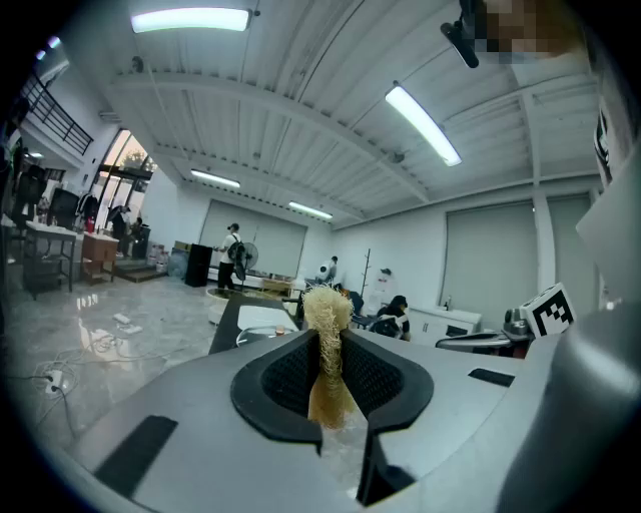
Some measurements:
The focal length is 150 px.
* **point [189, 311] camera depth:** 1.89 m
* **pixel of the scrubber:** [326, 350]
